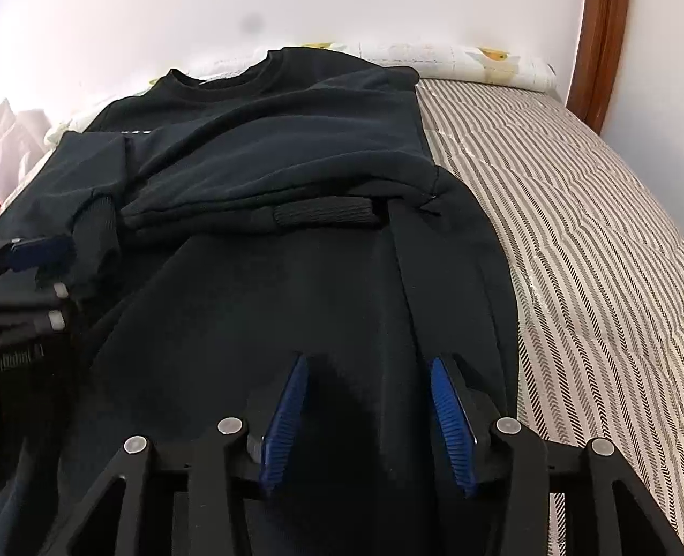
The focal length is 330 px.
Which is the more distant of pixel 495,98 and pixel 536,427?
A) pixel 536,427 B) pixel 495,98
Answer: B)
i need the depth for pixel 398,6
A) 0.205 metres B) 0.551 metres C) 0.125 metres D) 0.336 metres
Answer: D)
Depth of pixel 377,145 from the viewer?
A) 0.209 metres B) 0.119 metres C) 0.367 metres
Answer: A)
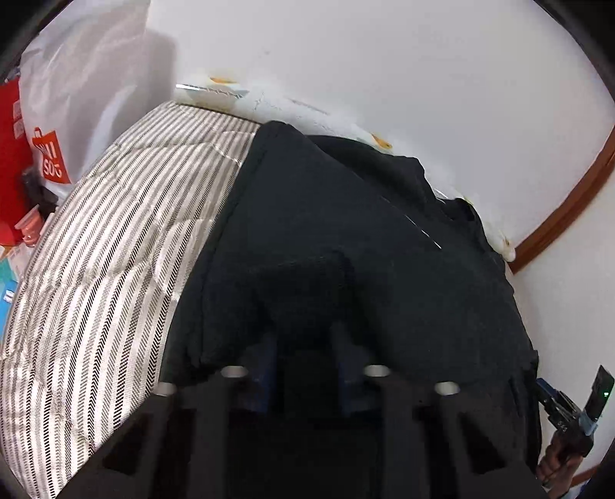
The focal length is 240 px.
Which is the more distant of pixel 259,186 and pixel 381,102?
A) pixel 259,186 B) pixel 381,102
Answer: B)
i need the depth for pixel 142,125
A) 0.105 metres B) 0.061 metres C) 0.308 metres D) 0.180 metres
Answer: D)
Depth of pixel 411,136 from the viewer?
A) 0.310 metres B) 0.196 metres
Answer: A)
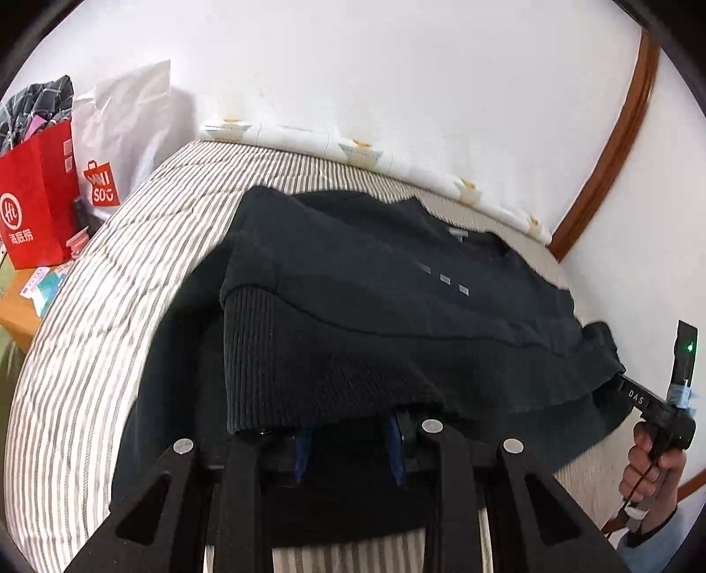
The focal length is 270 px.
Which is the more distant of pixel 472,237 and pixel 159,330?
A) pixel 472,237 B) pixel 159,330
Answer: A)
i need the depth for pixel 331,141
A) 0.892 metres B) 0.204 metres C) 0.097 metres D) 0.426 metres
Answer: D)
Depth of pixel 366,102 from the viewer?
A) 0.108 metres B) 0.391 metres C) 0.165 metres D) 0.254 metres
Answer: B)
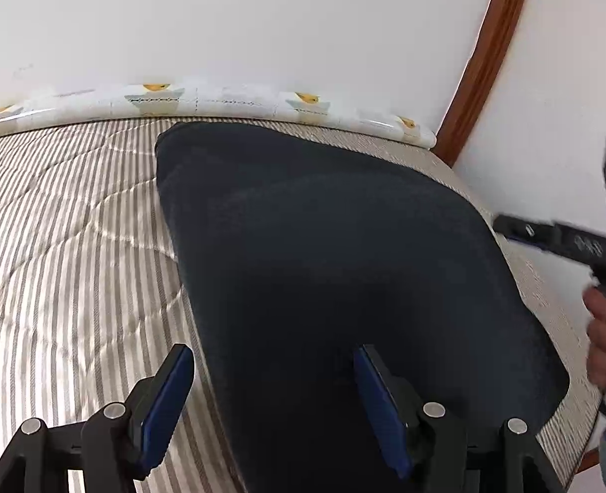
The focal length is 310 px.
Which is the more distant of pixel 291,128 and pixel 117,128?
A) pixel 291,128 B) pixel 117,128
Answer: A)
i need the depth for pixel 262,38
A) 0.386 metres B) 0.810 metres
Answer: A)
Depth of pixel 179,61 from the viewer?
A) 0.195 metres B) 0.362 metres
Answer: B)
